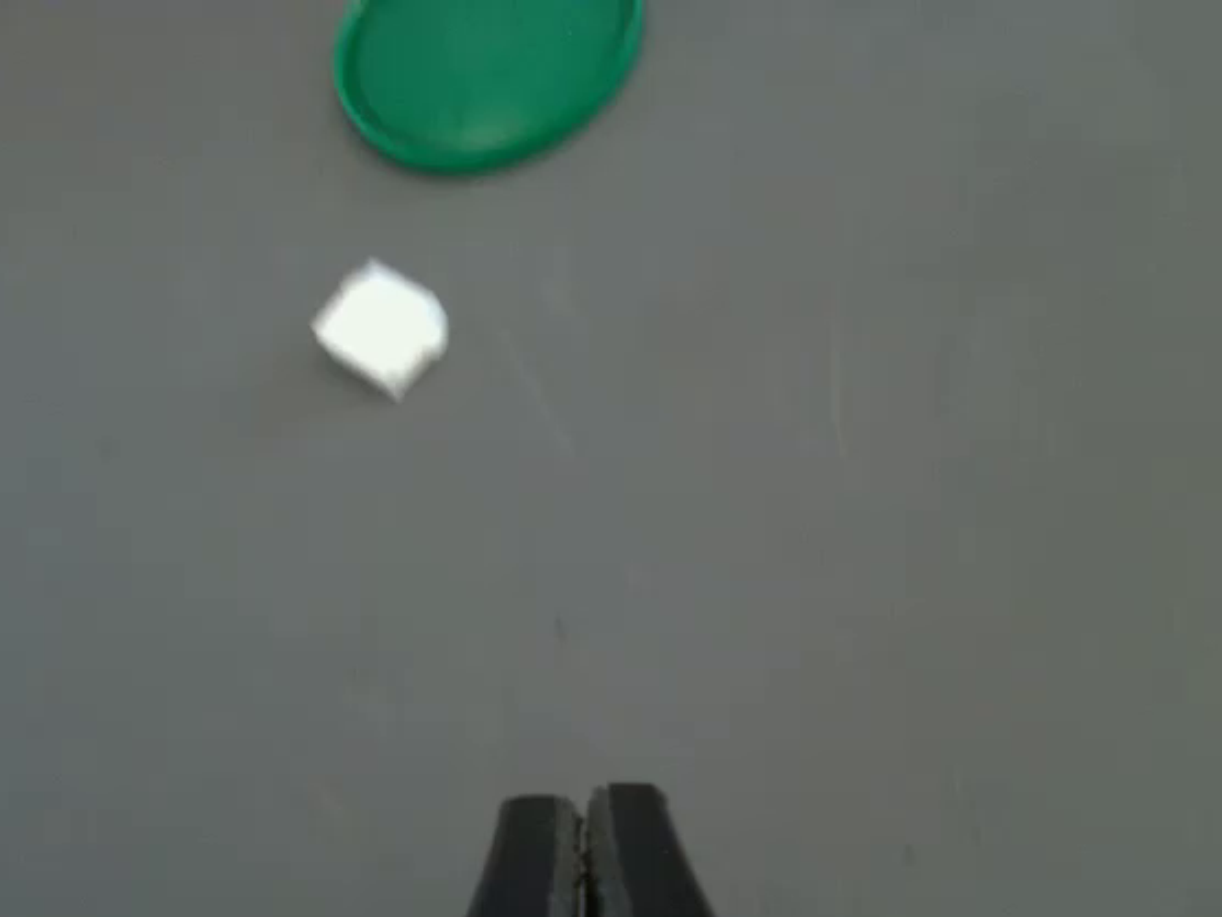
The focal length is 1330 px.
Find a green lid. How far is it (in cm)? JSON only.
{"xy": [458, 86], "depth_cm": 36.9}
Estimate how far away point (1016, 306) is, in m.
0.299
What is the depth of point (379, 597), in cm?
31.2
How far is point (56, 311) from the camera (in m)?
0.378
